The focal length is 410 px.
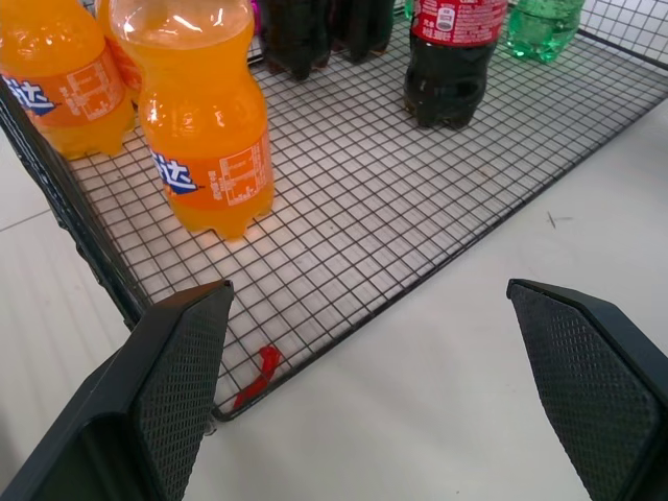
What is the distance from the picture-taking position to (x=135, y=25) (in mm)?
157

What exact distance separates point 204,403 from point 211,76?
145 mm

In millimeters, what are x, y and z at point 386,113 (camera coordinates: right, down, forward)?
(43, -111, 328)

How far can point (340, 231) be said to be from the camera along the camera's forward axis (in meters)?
0.256

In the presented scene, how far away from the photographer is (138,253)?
24.5 centimetres

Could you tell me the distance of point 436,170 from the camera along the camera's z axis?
0.290 metres

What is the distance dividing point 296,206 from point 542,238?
155 mm

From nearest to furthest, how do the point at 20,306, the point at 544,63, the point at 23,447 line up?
the point at 23,447
the point at 20,306
the point at 544,63

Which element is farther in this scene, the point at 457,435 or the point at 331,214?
the point at 331,214

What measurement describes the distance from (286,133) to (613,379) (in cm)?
28.1

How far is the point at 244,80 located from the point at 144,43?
0.047 meters

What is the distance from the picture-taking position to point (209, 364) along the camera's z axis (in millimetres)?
87

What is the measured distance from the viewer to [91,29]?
238 mm

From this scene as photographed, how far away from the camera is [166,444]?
0.066 m

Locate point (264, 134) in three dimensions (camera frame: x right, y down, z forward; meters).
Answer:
(-0.035, -0.061, 0.212)

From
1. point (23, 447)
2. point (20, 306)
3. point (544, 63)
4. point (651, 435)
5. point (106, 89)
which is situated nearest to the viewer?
point (651, 435)

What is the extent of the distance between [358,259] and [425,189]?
0.245 ft

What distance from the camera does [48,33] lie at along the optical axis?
0.221m

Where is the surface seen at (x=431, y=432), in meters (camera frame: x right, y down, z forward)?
(0.044, 0.081, 0.184)

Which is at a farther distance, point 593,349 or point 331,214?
point 331,214

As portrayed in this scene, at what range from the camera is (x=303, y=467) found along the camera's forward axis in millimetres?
175

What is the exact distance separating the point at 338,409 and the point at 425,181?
0.165 metres

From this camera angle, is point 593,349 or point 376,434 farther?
point 376,434
